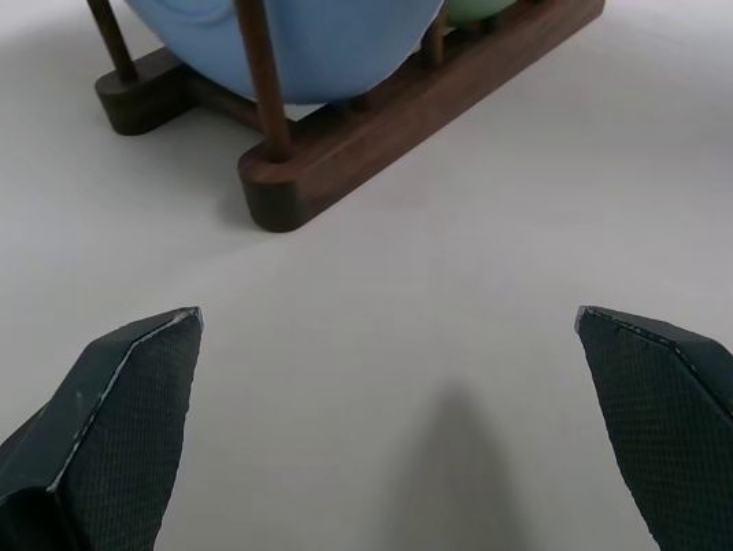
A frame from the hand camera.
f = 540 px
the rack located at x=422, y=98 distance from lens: 0.194 m
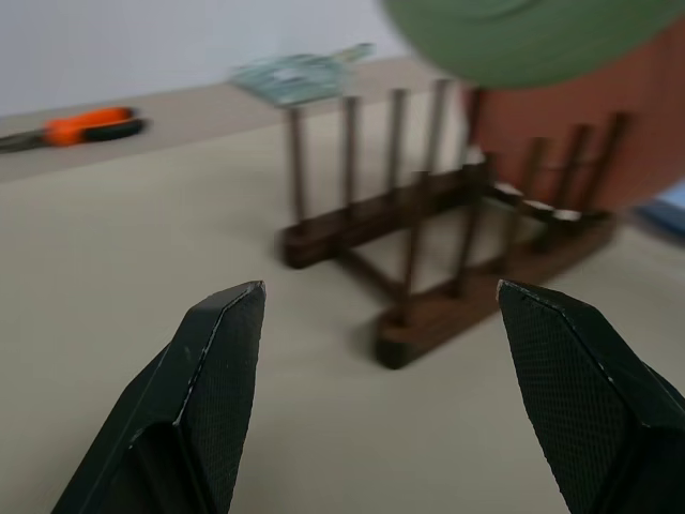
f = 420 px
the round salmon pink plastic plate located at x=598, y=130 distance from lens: 0.240 m
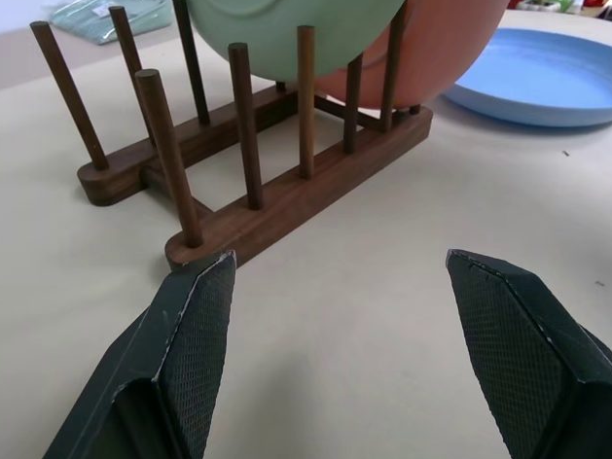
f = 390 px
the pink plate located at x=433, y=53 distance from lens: 0.216 m
